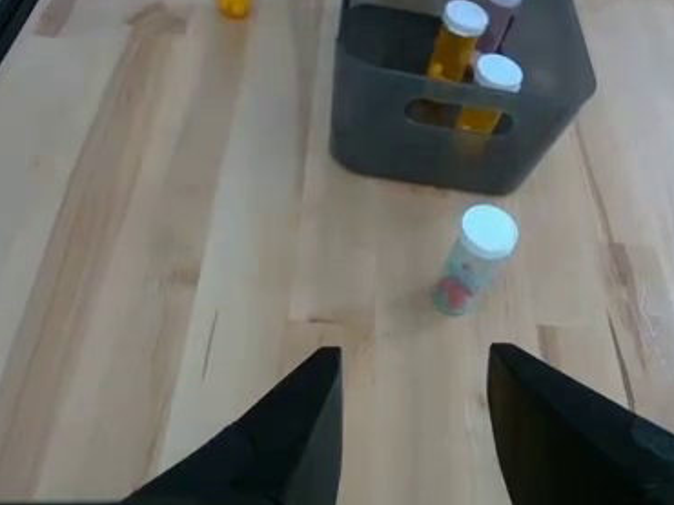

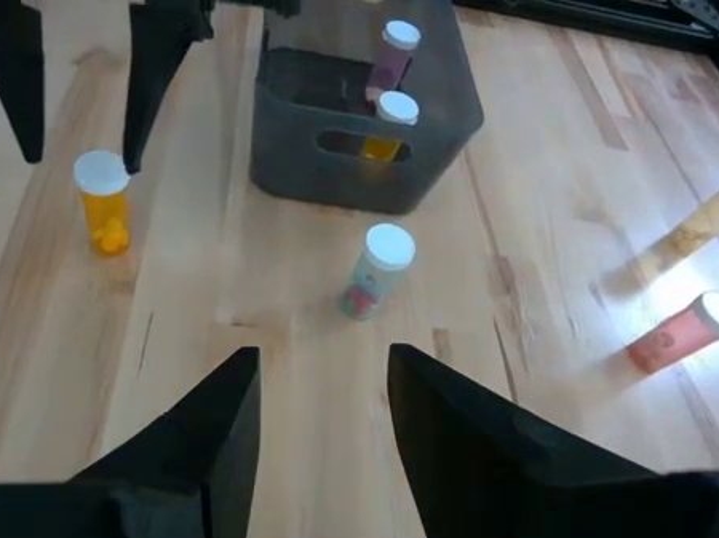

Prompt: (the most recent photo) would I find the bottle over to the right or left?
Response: left

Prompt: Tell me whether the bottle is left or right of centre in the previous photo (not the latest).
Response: right

